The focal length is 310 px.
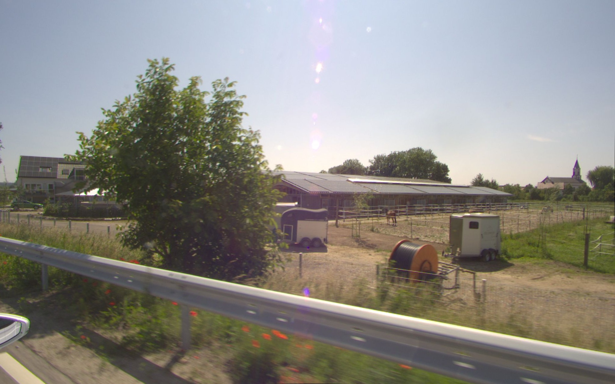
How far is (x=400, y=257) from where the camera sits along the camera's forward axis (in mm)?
10442

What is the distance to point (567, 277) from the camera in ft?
52.3

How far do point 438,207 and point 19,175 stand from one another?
8247 cm

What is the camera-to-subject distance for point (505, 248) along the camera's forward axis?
797 inches

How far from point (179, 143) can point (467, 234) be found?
55.6ft

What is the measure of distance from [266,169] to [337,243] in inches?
663

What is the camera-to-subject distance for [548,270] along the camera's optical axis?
17222 mm

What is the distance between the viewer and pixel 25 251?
5.89 m

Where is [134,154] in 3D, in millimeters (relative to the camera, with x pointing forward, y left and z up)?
(5856, 3226, 780)

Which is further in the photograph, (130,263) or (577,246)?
(577,246)

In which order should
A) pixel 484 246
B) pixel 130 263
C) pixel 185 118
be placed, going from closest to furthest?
pixel 185 118 → pixel 130 263 → pixel 484 246

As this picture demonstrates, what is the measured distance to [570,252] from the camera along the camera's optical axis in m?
23.2

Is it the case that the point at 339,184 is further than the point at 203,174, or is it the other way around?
the point at 339,184

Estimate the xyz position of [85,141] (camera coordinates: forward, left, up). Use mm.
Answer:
(6775, 4801, 1164)

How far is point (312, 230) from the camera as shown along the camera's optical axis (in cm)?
2242

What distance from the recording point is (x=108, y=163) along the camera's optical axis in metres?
7.05

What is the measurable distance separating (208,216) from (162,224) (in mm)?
1106

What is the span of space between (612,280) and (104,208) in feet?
161

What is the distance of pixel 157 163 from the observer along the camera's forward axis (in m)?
6.49

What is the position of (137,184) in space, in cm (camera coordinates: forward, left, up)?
(669, 362, 27)

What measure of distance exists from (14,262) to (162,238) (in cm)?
270

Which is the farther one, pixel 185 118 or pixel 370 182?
pixel 370 182

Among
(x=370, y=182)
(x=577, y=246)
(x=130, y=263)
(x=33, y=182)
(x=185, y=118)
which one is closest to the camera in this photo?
(x=185, y=118)
